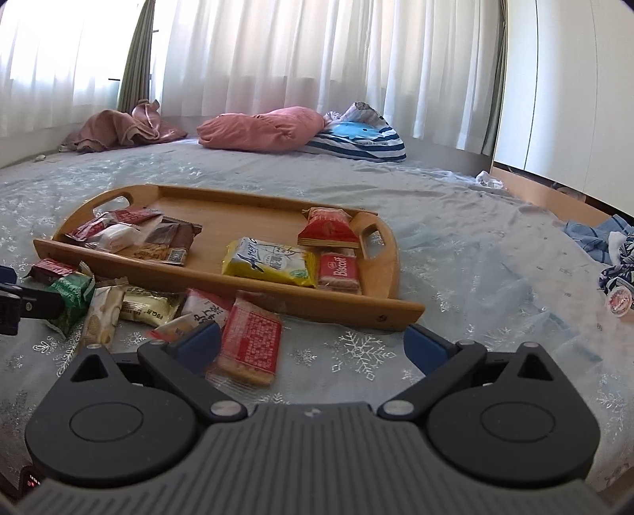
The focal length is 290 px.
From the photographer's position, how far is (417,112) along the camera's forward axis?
153.5 centimetres

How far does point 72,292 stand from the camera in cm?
15.3

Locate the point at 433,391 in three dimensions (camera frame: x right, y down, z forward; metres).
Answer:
(0.028, 0.033, 0.060)

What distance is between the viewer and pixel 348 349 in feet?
0.621

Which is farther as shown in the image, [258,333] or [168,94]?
[168,94]

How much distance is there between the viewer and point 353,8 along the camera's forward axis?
1312mm

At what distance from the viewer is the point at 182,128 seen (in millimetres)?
1639

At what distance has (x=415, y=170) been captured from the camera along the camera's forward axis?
1176 mm

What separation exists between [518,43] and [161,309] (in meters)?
1.847

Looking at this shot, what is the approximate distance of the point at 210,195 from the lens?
0.430 meters

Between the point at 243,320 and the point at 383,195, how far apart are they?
54.6cm

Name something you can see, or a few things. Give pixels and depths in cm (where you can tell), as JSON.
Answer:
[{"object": "Biscoff packet", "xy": [338, 272], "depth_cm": 26.2}, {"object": "red cracker pack", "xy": [252, 343], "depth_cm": 16.9}, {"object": "small cup", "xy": [617, 303]}, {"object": "green wasabi pea bag", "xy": [71, 295], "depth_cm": 15.1}, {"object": "yellow packet", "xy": [272, 263], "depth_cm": 24.6}, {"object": "wooden tray", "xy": [245, 210], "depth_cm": 41.0}]

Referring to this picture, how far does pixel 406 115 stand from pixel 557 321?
162.3cm

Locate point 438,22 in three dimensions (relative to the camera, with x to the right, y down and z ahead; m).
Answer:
(0.763, -1.398, 1.279)

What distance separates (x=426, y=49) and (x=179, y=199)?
169.6 cm

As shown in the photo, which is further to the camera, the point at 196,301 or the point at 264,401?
the point at 196,301

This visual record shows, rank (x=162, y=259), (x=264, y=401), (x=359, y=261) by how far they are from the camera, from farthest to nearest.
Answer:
(x=359, y=261)
(x=162, y=259)
(x=264, y=401)

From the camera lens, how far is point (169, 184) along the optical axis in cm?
51.7
